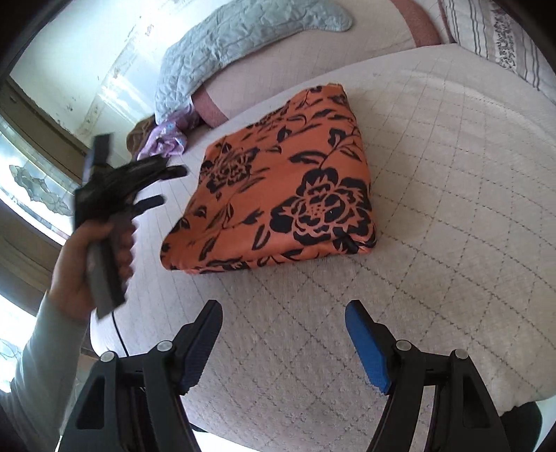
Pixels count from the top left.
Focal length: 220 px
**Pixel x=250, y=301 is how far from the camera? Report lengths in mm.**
Close to 197mm.

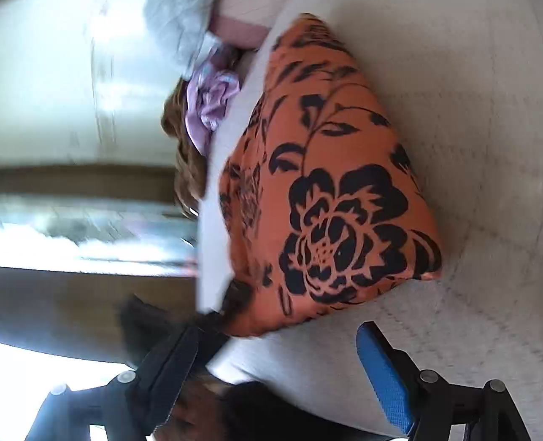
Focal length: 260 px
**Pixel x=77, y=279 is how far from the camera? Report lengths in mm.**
Close to 918mm.

